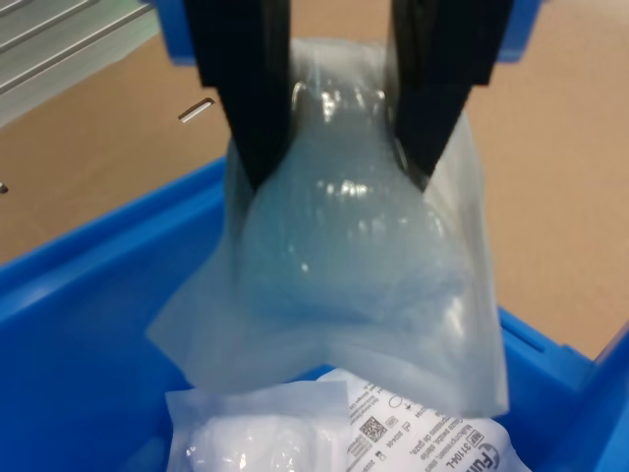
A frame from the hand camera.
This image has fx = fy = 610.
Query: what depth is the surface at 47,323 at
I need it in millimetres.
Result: 183
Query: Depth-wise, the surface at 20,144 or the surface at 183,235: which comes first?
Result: surface at 183,235
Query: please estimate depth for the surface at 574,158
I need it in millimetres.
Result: 389
